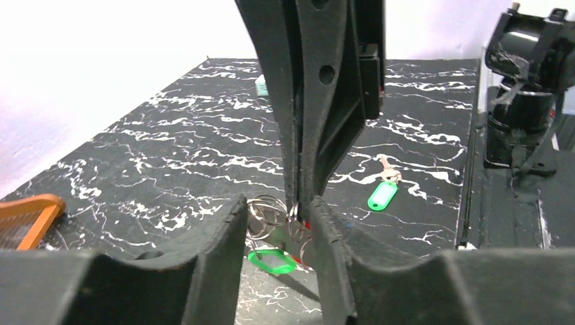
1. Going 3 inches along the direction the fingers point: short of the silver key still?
yep
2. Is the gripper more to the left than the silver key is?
yep
